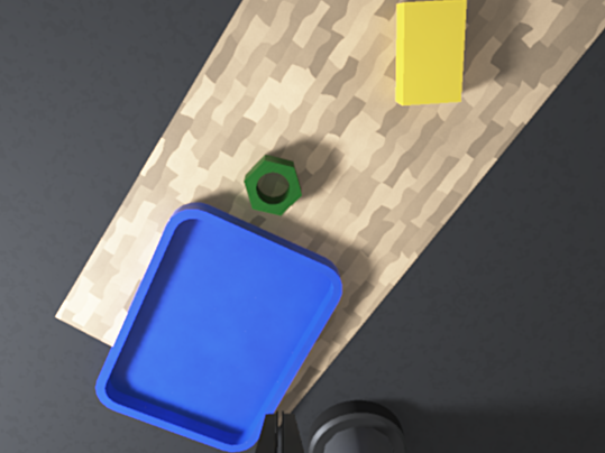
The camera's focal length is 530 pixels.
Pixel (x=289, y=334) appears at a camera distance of 18 in.
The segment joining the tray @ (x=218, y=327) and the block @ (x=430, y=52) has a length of 11 in.
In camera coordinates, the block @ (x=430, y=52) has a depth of 14 in.
